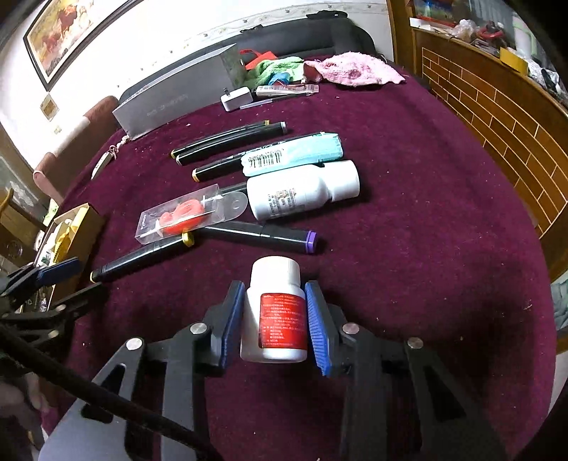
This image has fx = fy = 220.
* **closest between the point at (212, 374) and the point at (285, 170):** The point at (212, 374)
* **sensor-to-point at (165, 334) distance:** 138 mm
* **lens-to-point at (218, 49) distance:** 386 mm
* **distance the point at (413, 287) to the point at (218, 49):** 600 mm
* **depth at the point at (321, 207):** 165 mm
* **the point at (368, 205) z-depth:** 154 mm
